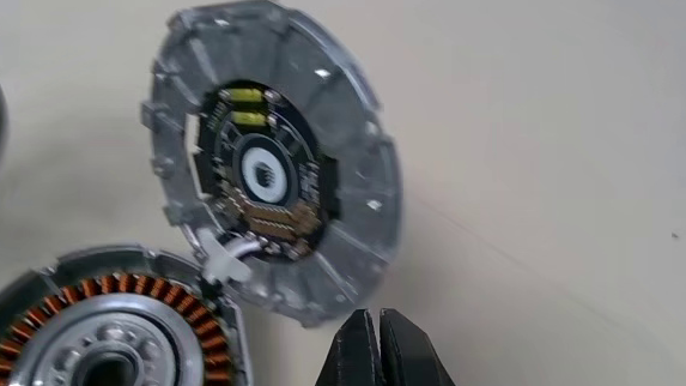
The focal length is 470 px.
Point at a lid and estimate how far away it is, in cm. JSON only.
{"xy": [274, 161], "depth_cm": 12.0}
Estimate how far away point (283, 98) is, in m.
0.108
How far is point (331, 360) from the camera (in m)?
0.080
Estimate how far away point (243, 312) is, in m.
0.179
